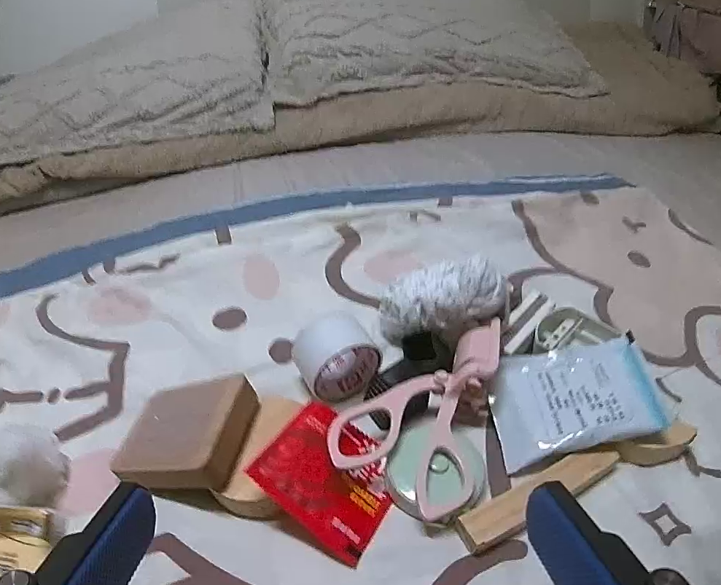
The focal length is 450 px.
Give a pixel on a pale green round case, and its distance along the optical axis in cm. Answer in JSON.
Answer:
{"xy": [437, 469], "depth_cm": 18.6}

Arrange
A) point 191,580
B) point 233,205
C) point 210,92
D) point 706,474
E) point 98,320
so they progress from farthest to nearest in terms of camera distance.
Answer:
point 210,92 > point 233,205 > point 98,320 > point 706,474 > point 191,580

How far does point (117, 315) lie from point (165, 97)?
449 mm

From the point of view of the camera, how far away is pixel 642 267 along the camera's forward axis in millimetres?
335

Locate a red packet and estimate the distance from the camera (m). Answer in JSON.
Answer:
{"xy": [320, 480], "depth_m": 0.176}

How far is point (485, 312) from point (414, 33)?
0.614m

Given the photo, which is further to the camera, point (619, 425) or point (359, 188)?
point (359, 188)

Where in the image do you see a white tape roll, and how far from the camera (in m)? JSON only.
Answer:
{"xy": [338, 356], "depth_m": 0.223}

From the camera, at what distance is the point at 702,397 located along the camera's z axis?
0.738 ft

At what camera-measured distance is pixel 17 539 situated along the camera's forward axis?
0.138 meters

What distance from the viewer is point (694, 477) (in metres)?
0.183

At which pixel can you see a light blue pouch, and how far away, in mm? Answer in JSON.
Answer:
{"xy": [579, 403], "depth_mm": 210}

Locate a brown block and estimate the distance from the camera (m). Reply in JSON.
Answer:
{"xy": [189, 429], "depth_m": 0.200}

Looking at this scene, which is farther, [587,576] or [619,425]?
[619,425]

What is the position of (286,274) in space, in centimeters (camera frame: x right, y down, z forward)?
(-5.4, -1.4, 32.4)

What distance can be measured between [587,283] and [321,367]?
0.740ft

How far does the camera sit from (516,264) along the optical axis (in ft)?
1.077

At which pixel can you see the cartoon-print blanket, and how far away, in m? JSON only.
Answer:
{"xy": [597, 269], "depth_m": 0.336}

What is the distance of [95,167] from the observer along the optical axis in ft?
1.907

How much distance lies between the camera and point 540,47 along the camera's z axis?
68.8 centimetres

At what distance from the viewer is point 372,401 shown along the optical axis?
0.209 m

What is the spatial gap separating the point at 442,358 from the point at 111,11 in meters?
1.062

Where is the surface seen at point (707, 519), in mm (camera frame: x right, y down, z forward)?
(187, 109, 160)
